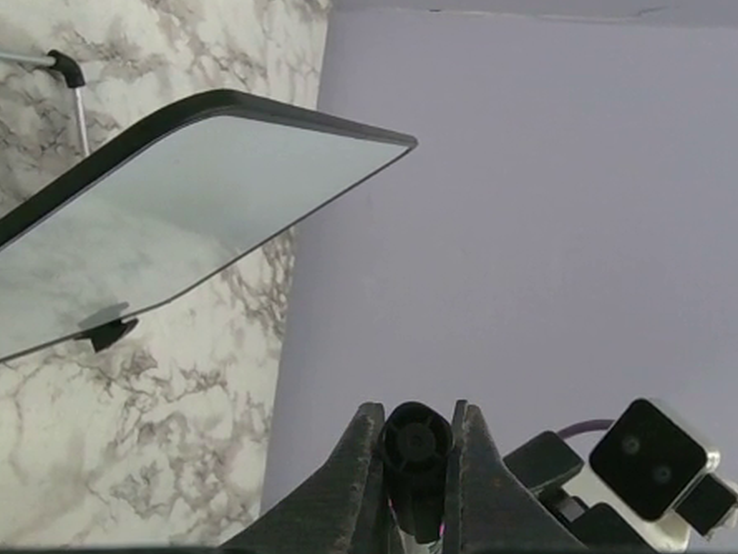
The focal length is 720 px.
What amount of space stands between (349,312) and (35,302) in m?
0.62

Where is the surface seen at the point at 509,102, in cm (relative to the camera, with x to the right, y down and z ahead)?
(18.2, -22.3, 91.8)

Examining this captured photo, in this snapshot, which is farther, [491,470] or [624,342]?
[624,342]

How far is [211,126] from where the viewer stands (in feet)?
0.65

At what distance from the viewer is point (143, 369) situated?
21.73 inches

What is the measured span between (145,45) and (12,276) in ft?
1.10

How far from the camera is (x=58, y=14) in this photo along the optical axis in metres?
0.43

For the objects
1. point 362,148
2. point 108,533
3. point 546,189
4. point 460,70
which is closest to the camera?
point 362,148

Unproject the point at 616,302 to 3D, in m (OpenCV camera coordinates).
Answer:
(0.298, 0.031, 0.835)

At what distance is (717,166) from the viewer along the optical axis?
0.84 metres

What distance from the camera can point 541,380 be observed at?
833mm

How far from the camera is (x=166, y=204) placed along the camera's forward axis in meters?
0.26

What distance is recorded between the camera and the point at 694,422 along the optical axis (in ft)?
2.57

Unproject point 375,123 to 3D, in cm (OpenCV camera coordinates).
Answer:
(1.2, -19.6, 94.6)

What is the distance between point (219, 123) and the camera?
20.1 cm

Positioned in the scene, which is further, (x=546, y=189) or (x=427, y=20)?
(x=427, y=20)

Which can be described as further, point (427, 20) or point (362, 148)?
point (427, 20)

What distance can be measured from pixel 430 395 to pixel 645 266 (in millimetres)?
304

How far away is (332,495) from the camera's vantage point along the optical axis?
0.296ft

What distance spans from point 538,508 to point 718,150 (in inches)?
34.93

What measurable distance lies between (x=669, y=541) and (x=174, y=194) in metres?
0.24

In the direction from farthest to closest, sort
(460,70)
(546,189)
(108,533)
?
(460,70) > (546,189) > (108,533)

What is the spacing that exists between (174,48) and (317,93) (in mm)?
376
